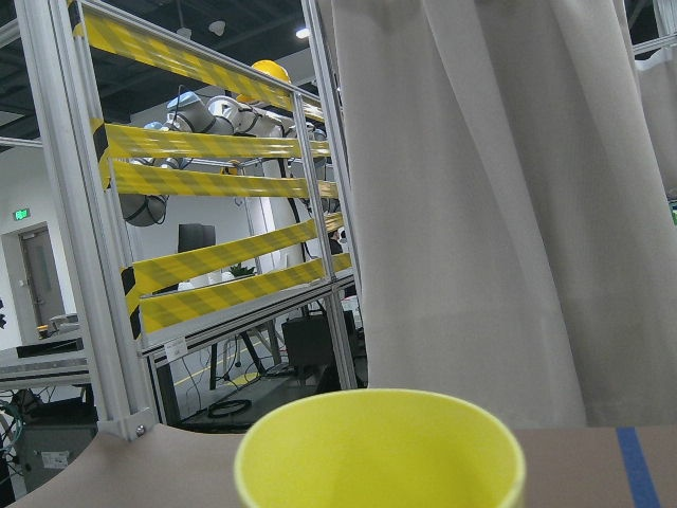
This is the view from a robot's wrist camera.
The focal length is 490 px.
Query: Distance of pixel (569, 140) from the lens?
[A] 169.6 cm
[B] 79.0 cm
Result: B
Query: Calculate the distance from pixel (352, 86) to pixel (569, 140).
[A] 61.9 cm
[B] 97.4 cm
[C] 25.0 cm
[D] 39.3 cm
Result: D
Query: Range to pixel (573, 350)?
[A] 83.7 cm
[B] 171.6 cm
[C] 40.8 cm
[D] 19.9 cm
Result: A
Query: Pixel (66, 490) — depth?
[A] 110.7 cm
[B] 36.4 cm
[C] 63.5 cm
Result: B
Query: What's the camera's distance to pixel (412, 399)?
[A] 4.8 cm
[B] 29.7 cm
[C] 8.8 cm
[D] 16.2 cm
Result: D
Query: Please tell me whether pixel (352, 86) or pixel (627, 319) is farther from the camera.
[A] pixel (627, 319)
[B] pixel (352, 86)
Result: B
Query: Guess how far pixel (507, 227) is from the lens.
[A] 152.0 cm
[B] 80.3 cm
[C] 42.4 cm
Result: B
